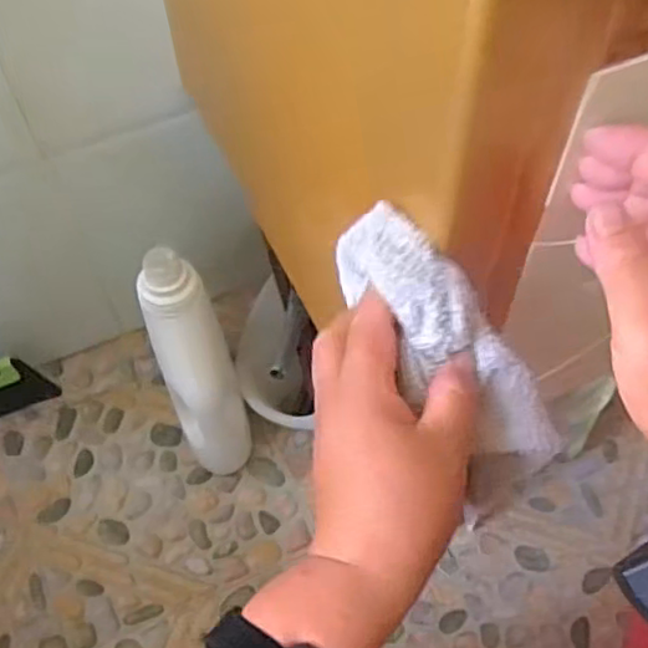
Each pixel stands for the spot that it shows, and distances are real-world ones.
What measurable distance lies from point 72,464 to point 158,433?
10.9cm

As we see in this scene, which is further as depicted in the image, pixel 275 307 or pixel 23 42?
pixel 275 307

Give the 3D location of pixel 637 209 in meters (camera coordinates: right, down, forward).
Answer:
(0.142, -0.049, 0.359)

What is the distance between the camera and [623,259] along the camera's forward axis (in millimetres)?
313

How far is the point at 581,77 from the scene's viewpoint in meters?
0.321

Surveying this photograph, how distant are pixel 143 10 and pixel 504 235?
0.545 metres

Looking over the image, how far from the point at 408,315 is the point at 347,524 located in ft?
0.330

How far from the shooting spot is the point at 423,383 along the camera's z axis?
362mm

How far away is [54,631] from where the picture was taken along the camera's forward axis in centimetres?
80.3

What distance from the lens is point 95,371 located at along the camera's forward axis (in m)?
0.990

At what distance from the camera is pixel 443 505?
32.4cm

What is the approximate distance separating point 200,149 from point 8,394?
370 mm

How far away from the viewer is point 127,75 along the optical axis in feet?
2.698

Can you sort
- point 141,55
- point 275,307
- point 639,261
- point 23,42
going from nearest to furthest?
point 639,261, point 23,42, point 141,55, point 275,307

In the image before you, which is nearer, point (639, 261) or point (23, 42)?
point (639, 261)

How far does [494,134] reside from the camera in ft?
1.067

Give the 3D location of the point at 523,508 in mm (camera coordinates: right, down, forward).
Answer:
(236, 218, 877)

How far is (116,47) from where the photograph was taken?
792 mm

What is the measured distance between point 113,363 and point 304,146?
16.05 inches

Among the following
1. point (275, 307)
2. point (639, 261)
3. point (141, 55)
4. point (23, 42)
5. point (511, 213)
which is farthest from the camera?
point (275, 307)

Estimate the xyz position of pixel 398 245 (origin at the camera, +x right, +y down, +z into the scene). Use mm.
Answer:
(35, -33, 367)

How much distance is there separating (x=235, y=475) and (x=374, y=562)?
0.603 metres

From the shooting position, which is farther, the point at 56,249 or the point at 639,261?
the point at 56,249
